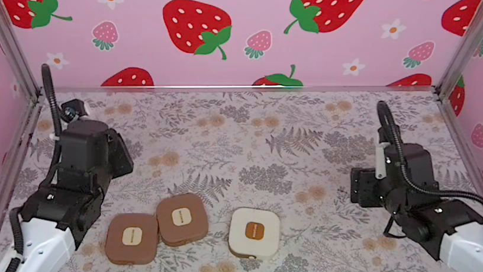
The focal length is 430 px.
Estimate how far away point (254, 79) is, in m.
1.251
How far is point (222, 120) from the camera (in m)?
1.161
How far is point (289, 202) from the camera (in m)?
1.009
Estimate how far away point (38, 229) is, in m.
0.523
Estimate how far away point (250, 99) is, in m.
1.215
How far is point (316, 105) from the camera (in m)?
1.205
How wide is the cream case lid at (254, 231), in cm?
11.3
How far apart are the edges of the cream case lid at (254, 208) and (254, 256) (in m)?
0.105
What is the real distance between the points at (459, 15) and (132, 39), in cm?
83.7
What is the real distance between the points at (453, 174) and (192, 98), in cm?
69.5
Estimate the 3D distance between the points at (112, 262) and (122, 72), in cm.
54.8
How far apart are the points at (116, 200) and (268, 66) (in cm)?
54.7
